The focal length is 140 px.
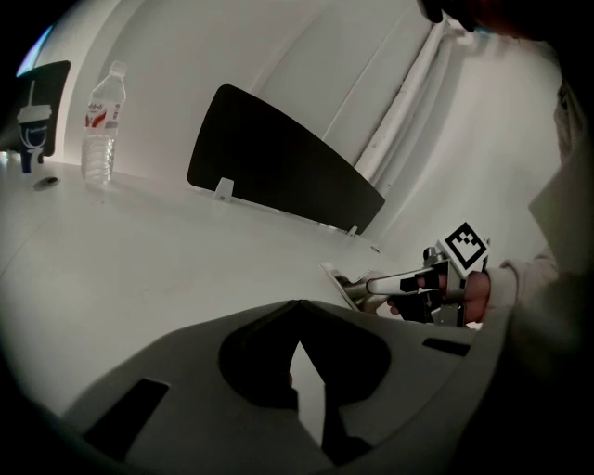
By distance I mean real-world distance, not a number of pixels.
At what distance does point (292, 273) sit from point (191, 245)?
7.27 inches

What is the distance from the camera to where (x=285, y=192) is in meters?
0.404

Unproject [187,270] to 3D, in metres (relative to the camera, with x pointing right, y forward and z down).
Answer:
(-0.148, 0.158, 0.044)

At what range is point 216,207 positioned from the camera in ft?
0.981

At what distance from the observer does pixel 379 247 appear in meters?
0.944

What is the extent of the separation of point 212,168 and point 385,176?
2.591 feet

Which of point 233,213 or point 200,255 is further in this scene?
point 233,213

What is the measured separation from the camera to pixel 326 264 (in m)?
0.264

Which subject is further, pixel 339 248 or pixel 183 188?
pixel 339 248

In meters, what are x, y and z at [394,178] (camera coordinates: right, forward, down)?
(0.542, 0.662, -0.333)

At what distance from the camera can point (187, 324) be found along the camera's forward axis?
11.2 centimetres

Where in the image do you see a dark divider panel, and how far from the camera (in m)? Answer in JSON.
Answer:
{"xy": [277, 167], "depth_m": 0.347}

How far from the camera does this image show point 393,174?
0.652 m

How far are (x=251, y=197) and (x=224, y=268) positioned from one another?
0.236 meters

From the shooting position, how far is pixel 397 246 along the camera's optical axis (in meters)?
0.856

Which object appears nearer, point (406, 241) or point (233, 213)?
point (233, 213)

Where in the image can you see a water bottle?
(99, 121)

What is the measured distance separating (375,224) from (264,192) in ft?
2.451

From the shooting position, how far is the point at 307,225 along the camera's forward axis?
1.637 feet
